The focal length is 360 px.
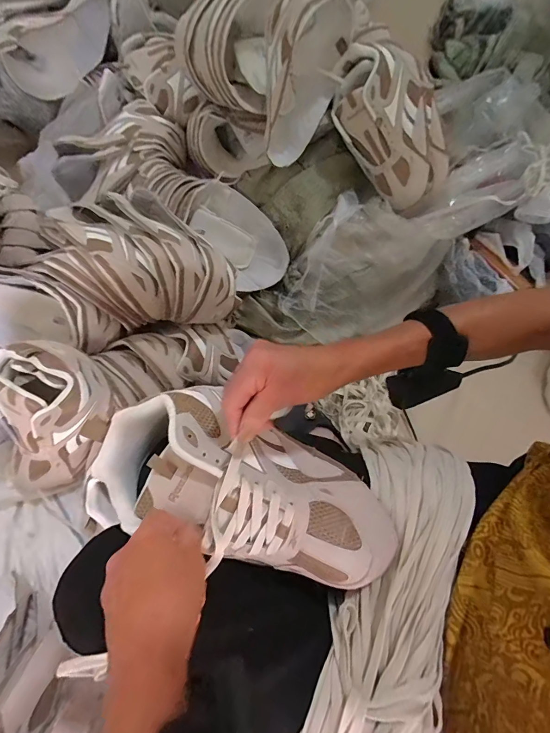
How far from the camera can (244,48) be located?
624 millimetres

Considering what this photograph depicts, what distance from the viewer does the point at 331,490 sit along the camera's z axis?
329 millimetres

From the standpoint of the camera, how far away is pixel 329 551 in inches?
11.85

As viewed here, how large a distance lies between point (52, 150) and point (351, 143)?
1.870ft

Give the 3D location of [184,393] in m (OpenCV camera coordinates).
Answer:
(-0.085, 0.025, 0.349)

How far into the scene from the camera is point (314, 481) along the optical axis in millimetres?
334

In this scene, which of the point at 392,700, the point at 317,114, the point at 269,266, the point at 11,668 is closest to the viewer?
the point at 392,700

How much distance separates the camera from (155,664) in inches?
7.21

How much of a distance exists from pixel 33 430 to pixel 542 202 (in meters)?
0.937

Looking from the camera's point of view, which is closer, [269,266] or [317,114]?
[317,114]

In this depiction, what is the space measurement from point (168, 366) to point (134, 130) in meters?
0.451

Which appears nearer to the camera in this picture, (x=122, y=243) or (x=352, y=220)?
(x=122, y=243)

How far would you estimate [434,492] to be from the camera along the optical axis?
0.336 meters

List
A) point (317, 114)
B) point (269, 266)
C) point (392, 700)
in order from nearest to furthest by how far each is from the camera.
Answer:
point (392, 700) < point (317, 114) < point (269, 266)

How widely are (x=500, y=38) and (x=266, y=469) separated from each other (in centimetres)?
117.1

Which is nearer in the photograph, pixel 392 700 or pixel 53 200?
pixel 392 700

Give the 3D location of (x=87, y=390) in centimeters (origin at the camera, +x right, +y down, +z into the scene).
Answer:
(-27.6, 3.4, 54.6)

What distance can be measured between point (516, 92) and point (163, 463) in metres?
0.983

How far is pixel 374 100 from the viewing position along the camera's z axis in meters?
0.577

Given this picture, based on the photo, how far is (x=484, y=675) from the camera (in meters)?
0.279

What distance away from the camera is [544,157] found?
0.662 meters

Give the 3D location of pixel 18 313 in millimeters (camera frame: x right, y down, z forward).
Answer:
(-438, -92, 636)

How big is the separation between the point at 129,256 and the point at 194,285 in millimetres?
103
